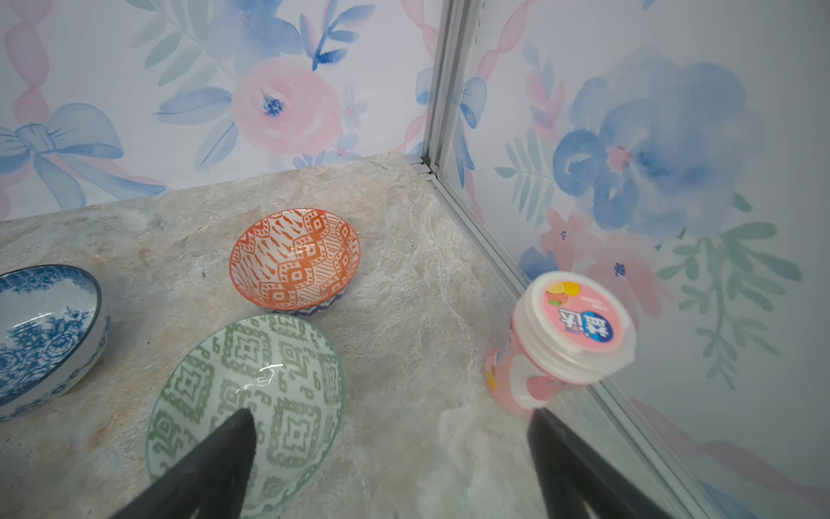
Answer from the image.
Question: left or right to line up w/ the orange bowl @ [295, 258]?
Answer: left

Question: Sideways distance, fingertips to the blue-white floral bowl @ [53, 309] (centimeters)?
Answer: left: 29.6

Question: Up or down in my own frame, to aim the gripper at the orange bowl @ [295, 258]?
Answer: down

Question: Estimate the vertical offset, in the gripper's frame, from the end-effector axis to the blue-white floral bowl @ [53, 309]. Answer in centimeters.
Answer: down: 6.3

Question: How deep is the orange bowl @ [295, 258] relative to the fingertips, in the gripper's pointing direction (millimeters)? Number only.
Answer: 224

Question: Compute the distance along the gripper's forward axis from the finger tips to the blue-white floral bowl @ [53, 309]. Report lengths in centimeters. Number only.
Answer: 15.1

